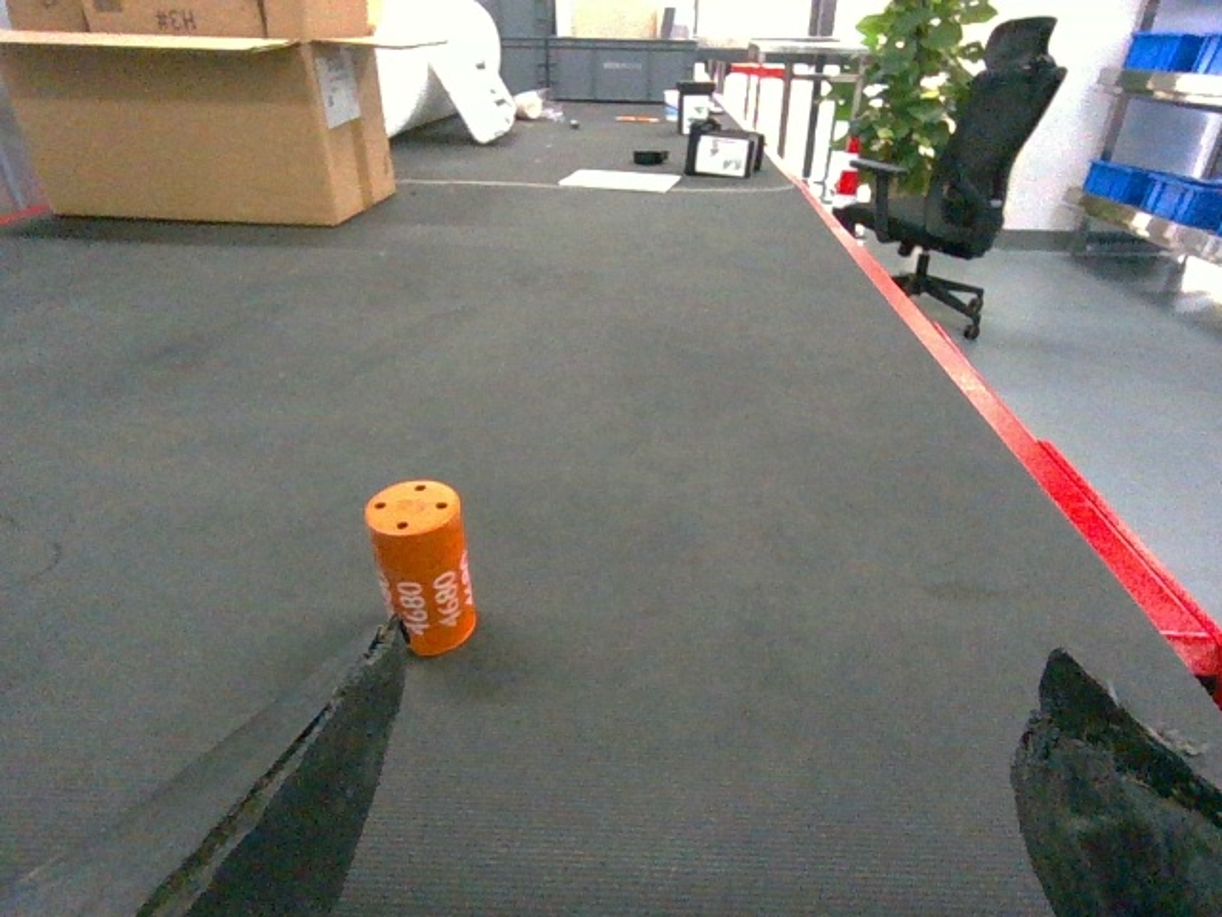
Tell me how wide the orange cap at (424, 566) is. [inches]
1.7 inches
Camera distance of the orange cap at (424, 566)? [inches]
14.3 inches
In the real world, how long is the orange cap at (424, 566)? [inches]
3.6 inches
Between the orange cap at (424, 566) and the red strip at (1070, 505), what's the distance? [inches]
17.4 inches
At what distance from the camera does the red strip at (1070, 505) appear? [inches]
21.1 inches
